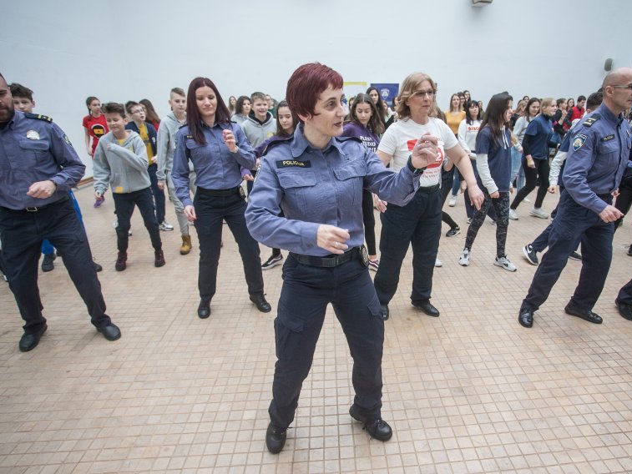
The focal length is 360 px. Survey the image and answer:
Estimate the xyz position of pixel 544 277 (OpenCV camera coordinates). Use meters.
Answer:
(1.91, 0.34, 2.96)

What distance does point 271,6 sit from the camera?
1010 cm

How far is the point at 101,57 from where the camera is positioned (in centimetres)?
899

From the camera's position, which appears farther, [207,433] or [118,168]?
[118,168]

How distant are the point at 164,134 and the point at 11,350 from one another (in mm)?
2632

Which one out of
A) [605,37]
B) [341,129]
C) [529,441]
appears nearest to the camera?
[341,129]

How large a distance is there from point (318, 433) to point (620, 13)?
599 inches

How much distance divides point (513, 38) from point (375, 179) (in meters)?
12.4

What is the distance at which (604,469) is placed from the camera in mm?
1846

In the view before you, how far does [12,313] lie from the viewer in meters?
3.52

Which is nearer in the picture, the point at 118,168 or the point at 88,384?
the point at 88,384

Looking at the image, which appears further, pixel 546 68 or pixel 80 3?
pixel 546 68

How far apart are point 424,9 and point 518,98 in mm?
4178

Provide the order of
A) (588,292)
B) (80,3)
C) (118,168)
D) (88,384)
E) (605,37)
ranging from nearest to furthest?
(88,384)
(588,292)
(118,168)
(80,3)
(605,37)

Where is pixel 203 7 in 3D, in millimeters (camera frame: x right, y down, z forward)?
(-3091, -6293, 9878)

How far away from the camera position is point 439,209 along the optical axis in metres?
2.88

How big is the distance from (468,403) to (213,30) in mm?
11156

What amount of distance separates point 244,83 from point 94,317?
934 centimetres

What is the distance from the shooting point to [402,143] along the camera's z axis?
8.96 feet

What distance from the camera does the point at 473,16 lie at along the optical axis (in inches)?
421

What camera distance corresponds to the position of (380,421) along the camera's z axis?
2042 mm

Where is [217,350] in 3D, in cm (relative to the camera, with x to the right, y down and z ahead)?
(-78, 90, 286)

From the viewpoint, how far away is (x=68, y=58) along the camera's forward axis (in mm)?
7877
